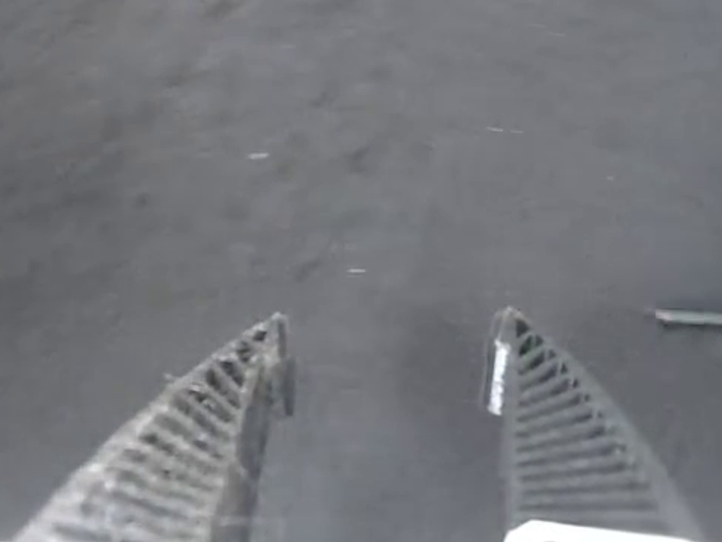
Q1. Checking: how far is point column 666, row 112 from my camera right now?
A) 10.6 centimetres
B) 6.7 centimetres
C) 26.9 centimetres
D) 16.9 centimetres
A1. D) 16.9 centimetres

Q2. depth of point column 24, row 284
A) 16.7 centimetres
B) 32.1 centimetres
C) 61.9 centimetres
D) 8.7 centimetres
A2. A) 16.7 centimetres

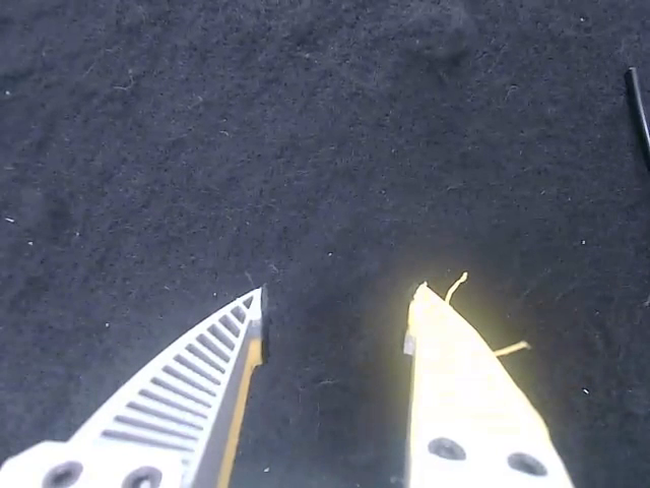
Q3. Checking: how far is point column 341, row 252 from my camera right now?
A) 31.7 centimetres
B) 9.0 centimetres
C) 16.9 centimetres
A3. C) 16.9 centimetres

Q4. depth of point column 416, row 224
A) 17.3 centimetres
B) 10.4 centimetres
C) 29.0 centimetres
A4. A) 17.3 centimetres

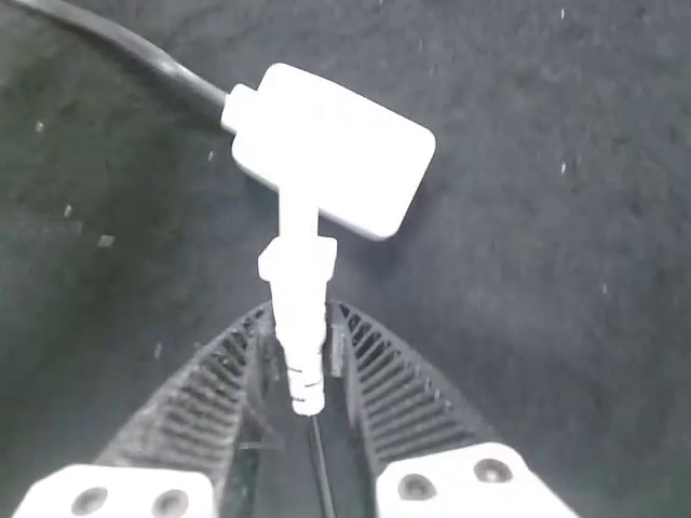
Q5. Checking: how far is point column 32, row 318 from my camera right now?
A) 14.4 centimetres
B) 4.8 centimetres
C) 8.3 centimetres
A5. A) 14.4 centimetres

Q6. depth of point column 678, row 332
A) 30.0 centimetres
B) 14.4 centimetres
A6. B) 14.4 centimetres

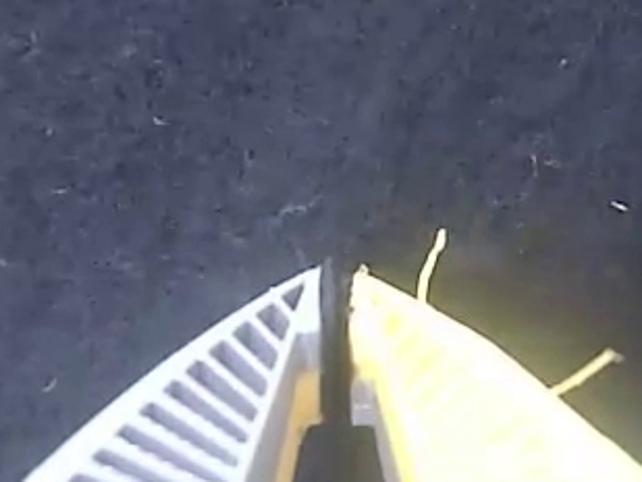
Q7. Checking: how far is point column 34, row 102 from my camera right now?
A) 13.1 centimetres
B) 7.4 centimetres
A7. A) 13.1 centimetres

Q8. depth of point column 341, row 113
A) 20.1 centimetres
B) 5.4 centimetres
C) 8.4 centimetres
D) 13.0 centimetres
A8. D) 13.0 centimetres

